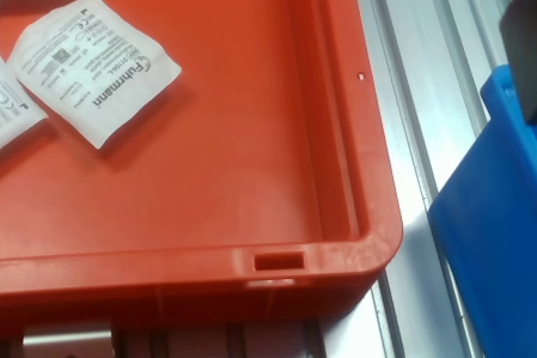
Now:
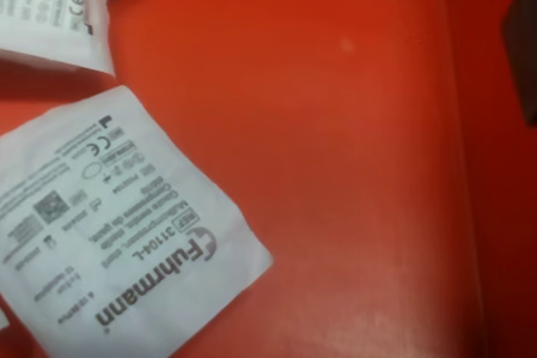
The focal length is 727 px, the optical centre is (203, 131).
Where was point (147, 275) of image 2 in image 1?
[116, 81]
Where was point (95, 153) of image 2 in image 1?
[80, 28]
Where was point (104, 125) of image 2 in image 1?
[83, 13]
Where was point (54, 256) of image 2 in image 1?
[67, 78]
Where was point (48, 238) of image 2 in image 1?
[62, 70]
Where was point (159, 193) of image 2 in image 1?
[117, 42]
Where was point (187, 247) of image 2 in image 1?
[135, 66]
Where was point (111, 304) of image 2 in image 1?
[100, 96]
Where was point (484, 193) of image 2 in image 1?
[296, 28]
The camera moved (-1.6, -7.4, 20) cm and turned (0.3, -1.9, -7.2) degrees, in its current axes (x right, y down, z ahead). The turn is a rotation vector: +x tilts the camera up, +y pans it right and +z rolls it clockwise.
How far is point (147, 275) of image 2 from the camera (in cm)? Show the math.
Match in image 1: (116, 81)
Lens distortion: small
Corrected for the turn = (116, 81) rotated by (-0.3, 1.9, 7.2) degrees = (147, 76)
Disparity in y = 76 - 275 = -199 px
Pixels from centre = 76 - 131 = -55 px
Depth = (focal length * move down - pixels from centre * move ahead) / disparity = (727 * (-7.4) - (-55) * 20) / (-199) = (-5379.8 - (-1100)) / (-199) = -4279.8 / (-199) = 21.5 cm
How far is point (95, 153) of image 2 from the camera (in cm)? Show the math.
Match in image 1: (80, 28)
Lens distortion: small
Corrected for the turn = (80, 28) rotated by (-0.3, 1.9, 7.2) degrees = (118, 19)
Disparity in y = 19 - 153 = -134 px
Pixels from centre = 19 - 131 = -112 px
Depth = (focal length * move down - pixels from centre * move ahead) / disparity = (727 * (-7.4) - (-112) * 20) / (-134) = (-5379.8 - (-2240)) / (-134) = -3139.8 / (-134) = 23.4 cm
